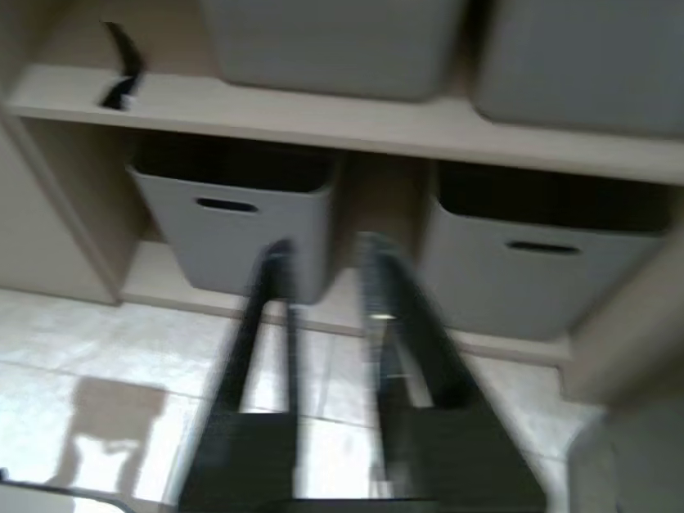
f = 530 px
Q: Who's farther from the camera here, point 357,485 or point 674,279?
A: point 357,485
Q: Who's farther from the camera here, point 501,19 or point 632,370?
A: point 632,370
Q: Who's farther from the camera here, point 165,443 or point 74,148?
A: point 165,443
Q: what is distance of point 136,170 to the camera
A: 628 mm
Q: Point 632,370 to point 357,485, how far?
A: 391 mm
